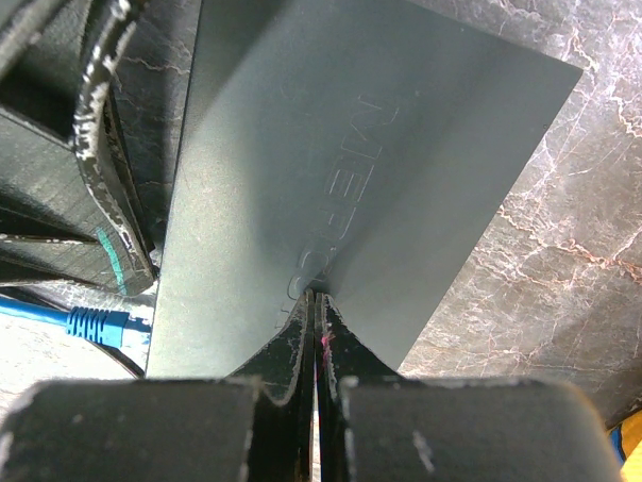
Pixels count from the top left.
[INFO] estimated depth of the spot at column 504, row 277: 18 centimeters
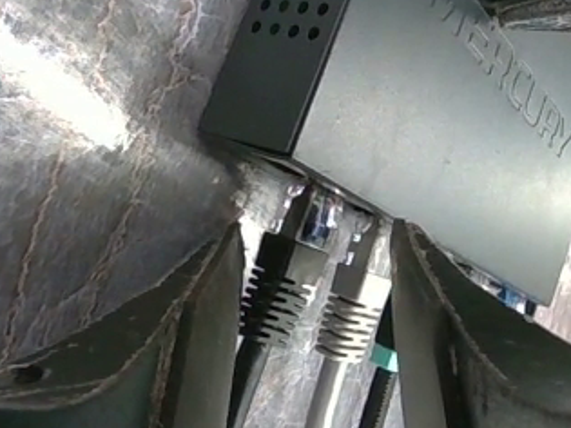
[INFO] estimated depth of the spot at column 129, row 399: 7 centimeters
